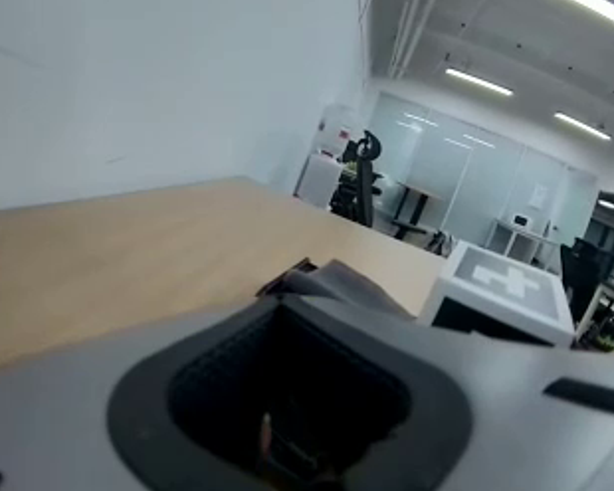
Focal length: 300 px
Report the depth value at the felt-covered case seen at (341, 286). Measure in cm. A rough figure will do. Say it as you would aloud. Thirty-seven centimetres.
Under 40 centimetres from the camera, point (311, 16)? No.
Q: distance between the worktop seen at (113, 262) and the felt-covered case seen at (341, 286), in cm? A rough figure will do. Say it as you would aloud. Twenty-eight centimetres.
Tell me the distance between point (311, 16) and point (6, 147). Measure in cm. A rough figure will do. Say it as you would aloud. One hundred twenty-two centimetres.
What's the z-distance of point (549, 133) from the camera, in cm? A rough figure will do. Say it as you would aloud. Three hundred eighty-one centimetres.
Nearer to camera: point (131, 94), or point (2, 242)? Point (2, 242).
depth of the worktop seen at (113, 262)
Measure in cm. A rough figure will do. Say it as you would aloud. Thirty-four centimetres.
